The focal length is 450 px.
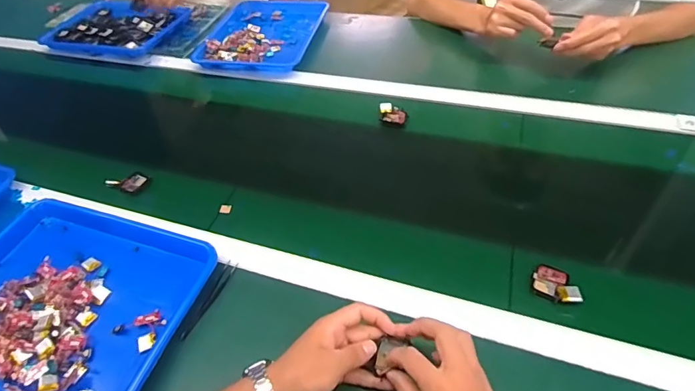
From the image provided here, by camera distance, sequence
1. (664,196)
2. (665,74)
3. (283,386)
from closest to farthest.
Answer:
(283,386)
(664,196)
(665,74)

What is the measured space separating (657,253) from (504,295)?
47.6 centimetres

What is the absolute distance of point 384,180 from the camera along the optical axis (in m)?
0.837

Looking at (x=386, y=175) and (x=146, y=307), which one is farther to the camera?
(x=386, y=175)

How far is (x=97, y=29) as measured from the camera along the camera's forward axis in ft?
3.350

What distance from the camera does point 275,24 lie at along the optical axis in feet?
3.473

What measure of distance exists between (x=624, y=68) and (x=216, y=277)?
0.934 m

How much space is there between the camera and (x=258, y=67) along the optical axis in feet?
2.992

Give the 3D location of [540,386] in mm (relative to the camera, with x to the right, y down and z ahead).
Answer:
(195, 195, 494)

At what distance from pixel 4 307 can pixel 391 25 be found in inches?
35.66

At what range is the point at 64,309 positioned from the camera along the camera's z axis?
517 millimetres

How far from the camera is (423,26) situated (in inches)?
40.11

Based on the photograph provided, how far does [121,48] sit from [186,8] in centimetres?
19.4

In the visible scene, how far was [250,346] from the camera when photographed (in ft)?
1.875

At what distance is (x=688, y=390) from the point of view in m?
0.476

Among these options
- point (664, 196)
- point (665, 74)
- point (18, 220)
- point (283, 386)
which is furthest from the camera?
point (665, 74)

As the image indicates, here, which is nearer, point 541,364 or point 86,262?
point 541,364

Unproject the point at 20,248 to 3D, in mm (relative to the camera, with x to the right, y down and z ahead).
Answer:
(-468, 76, 600)

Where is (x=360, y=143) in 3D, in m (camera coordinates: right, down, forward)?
(0.019, -0.095, 0.811)

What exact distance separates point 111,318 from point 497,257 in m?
0.487

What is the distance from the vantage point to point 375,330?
46.7 cm

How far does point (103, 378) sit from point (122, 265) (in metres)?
0.148

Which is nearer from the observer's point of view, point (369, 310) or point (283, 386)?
point (283, 386)
